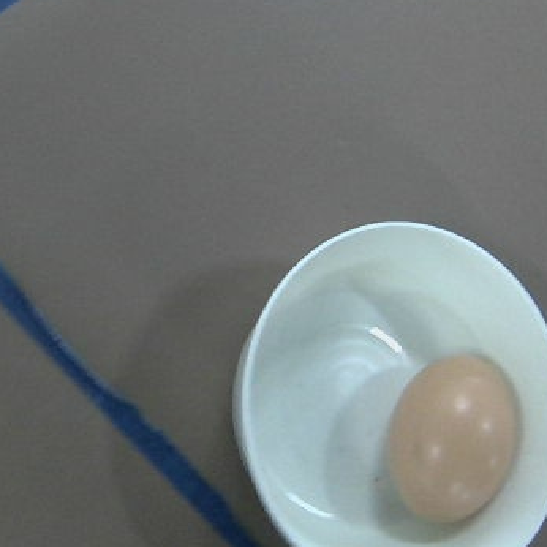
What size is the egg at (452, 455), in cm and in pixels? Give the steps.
Real size ≈ 5.9 cm
Opposite edges: (452, 358), (452, 522)
Apparent size = 522 − 358 = 164 px
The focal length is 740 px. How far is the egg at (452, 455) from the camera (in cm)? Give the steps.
Depth = focal length × real size ÷ apparent size = 740 × 5.9 ÷ 164 = 26.6 cm
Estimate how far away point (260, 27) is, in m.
0.314
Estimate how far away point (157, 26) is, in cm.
30.0
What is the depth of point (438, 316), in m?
0.297
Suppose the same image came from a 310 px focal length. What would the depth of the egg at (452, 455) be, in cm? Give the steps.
Depth = focal length × real size ÷ apparent size = 310 × 5.9 ÷ 164 = 11.2 cm
